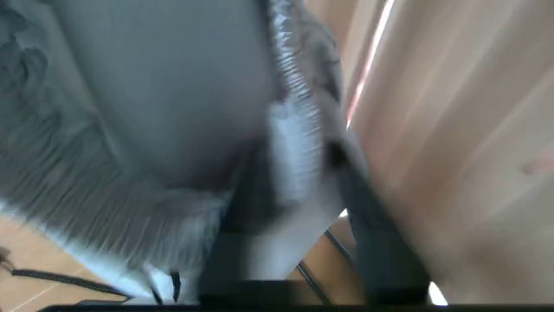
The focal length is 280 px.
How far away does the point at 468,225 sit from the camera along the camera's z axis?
0.647 m

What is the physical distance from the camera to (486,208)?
58.2cm

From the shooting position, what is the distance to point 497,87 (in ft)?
1.423

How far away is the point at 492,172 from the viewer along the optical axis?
0.525m

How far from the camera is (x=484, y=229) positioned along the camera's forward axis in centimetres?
61.7

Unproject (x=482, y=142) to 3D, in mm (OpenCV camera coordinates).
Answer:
(383, -25, 507)

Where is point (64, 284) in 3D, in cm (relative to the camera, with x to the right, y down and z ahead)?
(-70.5, 43.2, 92.0)

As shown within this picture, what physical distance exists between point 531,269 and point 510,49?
48.0 centimetres

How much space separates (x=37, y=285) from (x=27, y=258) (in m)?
0.120

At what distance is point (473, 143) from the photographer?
0.521 m

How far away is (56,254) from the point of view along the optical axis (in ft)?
3.186

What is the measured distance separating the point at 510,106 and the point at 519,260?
375 mm

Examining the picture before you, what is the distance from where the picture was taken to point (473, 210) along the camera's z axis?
611 mm

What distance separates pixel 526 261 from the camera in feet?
1.900

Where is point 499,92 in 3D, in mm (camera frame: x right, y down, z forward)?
(357, -101, 435)
